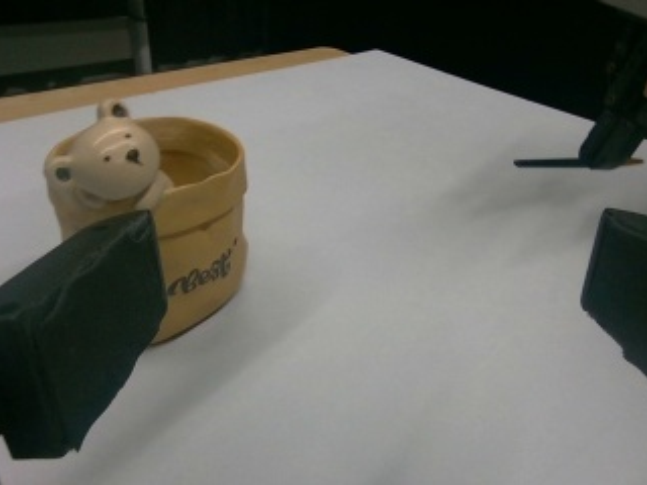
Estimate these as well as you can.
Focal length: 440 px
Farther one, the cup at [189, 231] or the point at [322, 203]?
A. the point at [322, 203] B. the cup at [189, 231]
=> A
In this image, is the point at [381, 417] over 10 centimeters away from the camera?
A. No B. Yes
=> B
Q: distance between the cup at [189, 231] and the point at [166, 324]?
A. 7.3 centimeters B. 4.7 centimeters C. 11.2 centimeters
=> B
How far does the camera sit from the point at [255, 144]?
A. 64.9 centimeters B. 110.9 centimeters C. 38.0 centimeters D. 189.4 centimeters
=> C
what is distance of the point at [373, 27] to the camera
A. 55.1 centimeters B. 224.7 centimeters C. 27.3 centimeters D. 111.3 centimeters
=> D
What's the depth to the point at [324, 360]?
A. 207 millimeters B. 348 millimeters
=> A
